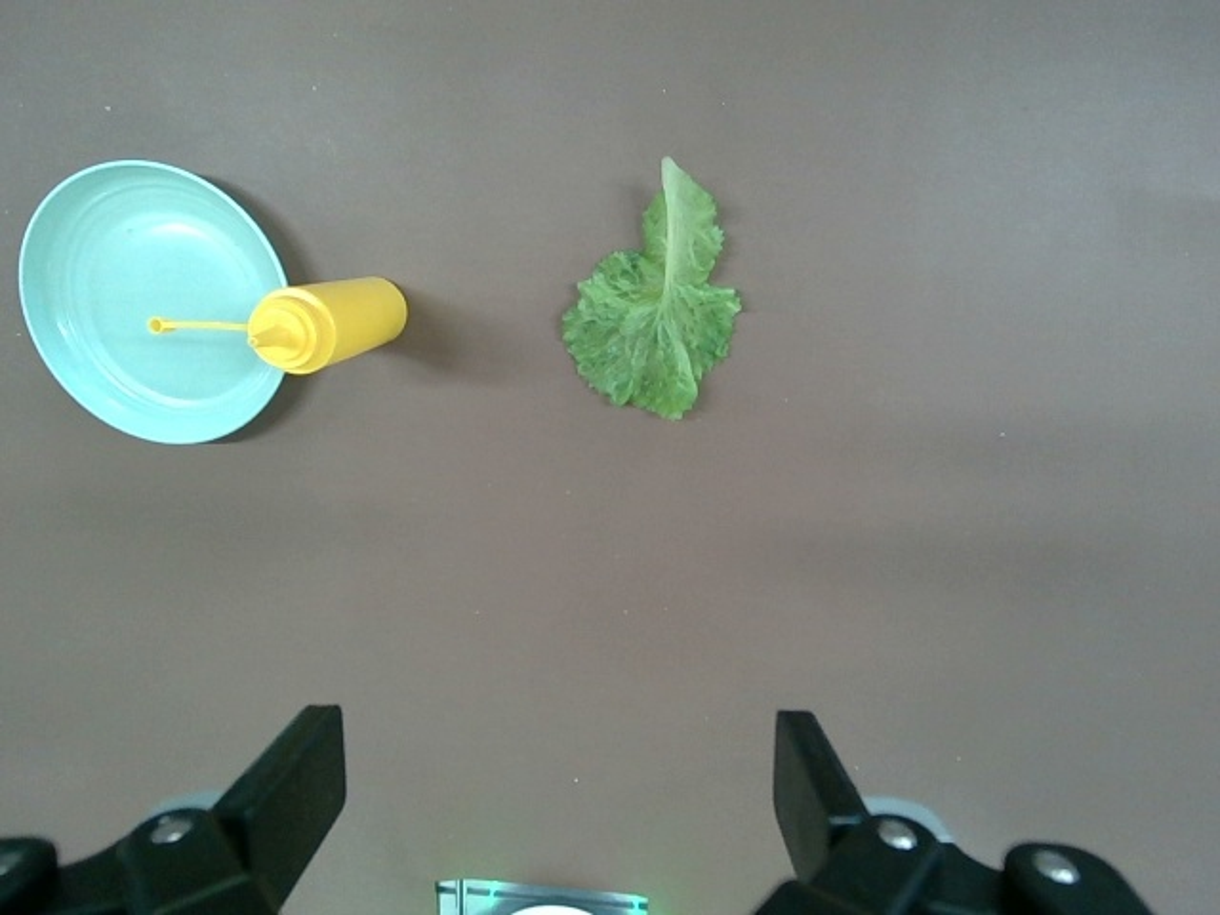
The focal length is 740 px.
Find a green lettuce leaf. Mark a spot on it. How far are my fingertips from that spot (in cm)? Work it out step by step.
Where the fingertips would meet: pixel (566, 729), depth ≈ 16.4 cm
Green lettuce leaf: pixel (658, 315), depth ≈ 51.5 cm
Forward = object depth - fingertip depth = 51.5 - 16.4 = 35.1 cm
Right of the fingertips ≈ 4.1 cm
Down from the fingertips ≈ -16.1 cm
Straight-line distance = √(forward² + right² + down²) = √(35.1² + 4.1² + (-16.1)²) = 38.8 cm
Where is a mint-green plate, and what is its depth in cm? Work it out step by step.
Position in the image: (134, 294)
Edges: (146, 438), (157, 162)
Span in pixels = √((157 - 146)² + (438 - 162)²) = 276 px
True span ≈ 19.8 cm
Depth = focal length · true span / span in pixels = 740 · 19.8 / 276 = 53.1 cm
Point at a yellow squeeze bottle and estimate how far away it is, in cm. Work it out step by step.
Position in the image: (334, 325)
Edges: (273, 292), (291, 372)
Span in pixels = √((291 - 273)² + (372 - 292)²) = 82 px
True span ≈ 4.4 cm
Depth = focal length · true span / span in pixels = 740 · 4.4 / 82 = 39.7 cm
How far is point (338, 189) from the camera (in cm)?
51.7
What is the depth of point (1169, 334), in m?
0.516
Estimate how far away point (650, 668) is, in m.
0.610
